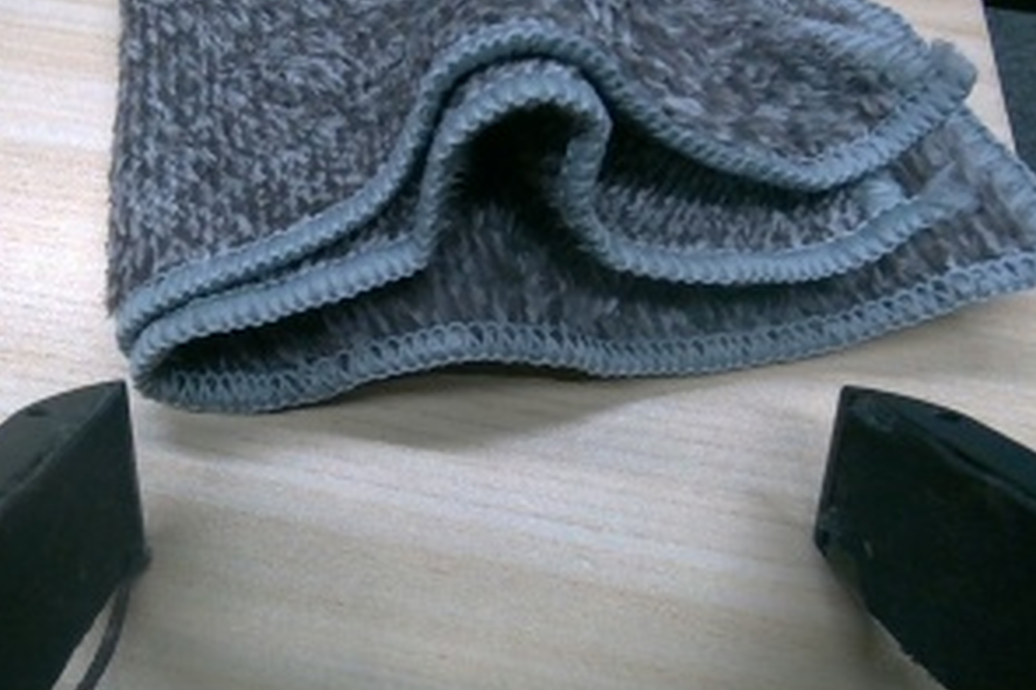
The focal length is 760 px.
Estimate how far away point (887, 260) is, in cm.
10.7
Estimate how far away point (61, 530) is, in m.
0.07
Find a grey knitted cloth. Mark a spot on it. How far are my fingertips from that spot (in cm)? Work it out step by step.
Where the fingertips would meet: pixel (471, 408), depth ≈ 11.2 cm
Grey knitted cloth: pixel (596, 159), depth ≈ 8.7 cm
Forward = object depth - fingertip depth = 8.7 - 11.2 = -2.5 cm
Right of the fingertips ≈ 1.2 cm
Down from the fingertips ≈ -3.0 cm
Total distance = sqrt(forward^2 + right^2 + down^2) = sqrt((-2.5)^2 + 1.2^2 + (-3.0)^2) = 4.1 cm
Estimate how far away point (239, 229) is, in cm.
10.0
